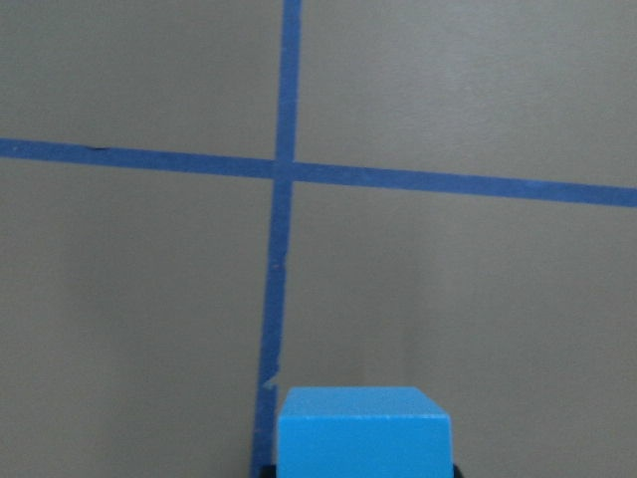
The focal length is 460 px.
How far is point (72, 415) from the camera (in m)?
0.212
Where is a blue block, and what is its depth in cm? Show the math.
Position in the image: (339, 432)
Endpoints: (279, 432), (450, 432)
Span in the image = 450 − 279 = 171 px
Physical span ≈ 4.8 cm
Distance from the camera = focal length × physical span / span in the image = 460 × 4.8 / 171 = 12.9 cm
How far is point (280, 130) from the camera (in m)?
0.227
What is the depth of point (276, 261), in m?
0.220
